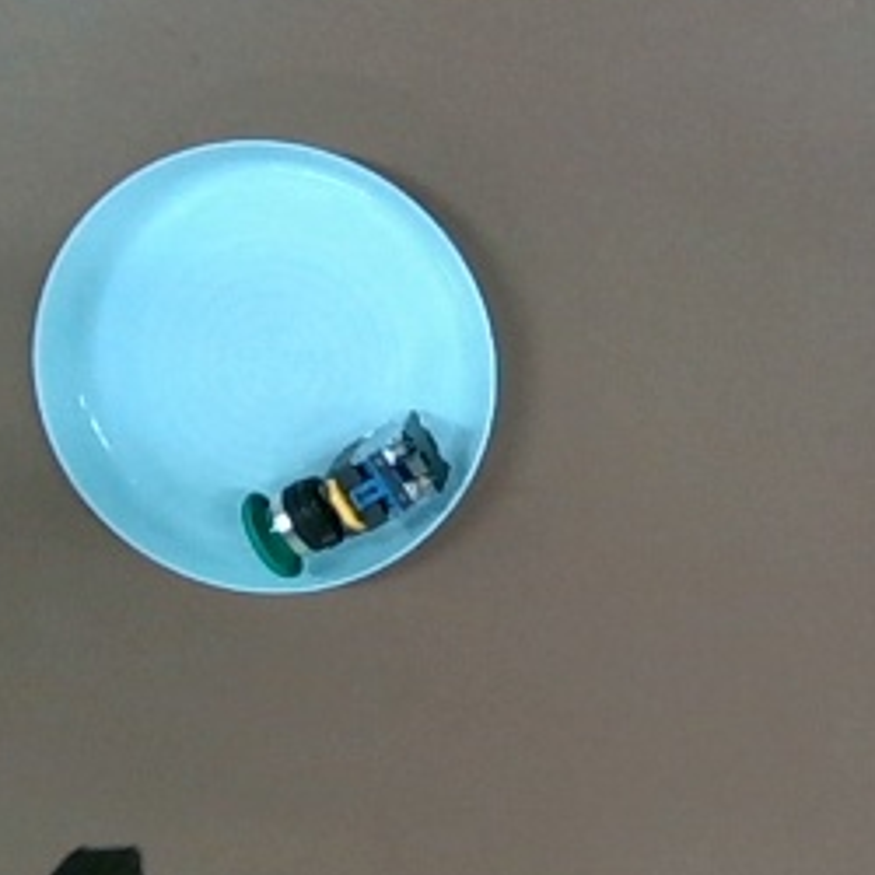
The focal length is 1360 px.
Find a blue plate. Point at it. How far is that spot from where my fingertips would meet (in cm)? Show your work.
Where the fingertips would meet: at (555, 867), depth ≈ 16.4 cm
Blue plate: at (253, 306), depth ≈ 54.8 cm
Forward = object depth − fingertip depth = 54.8 − 16.4 = 38.4 cm
Right of the fingertips ≈ -14.6 cm
Down from the fingertips ≈ -8.2 cm
Total distance = √(forward² + right² + down²) = √(38.4² + (-14.6)² + (-8.2)²) = 41.9 cm
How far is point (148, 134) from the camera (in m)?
0.54
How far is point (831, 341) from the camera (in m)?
0.55
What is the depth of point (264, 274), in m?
0.55
